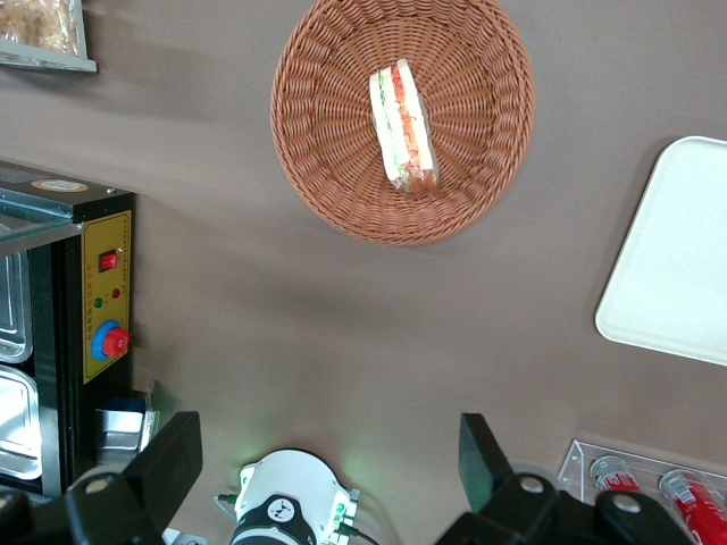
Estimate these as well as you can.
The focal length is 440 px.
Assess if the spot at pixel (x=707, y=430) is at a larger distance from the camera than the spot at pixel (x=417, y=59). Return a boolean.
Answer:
true
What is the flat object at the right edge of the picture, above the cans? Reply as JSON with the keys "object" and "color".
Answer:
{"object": "tray", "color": "white"}
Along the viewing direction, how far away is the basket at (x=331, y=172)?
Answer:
56.0 cm
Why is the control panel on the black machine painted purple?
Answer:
The control panel is yellow, not purple.
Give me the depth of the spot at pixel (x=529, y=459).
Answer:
67.2 cm
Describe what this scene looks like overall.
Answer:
A plain grey-brown surface is seen from above, with several objects set around its edges. Food in a woven container sits near the top, a pale tray is on the right, and a black machine with a yellow control panel is on the left. Along the bottom are dark gripper parts, a white device with a green glow, and red cans in a clear holder.
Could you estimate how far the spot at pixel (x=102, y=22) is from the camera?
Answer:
54.5 cm
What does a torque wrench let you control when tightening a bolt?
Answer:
How much turning force is applied
